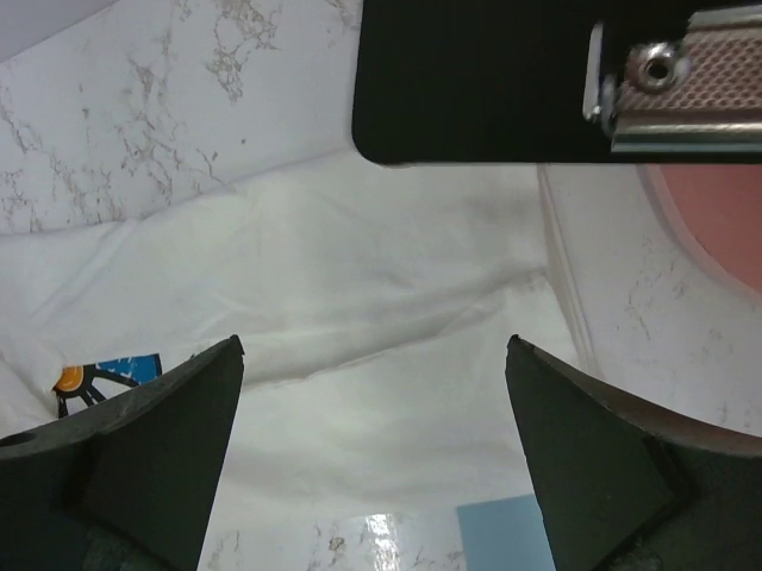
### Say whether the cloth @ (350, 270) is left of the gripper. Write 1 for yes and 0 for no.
1

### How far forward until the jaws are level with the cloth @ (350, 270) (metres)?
approx. 0.139 metres

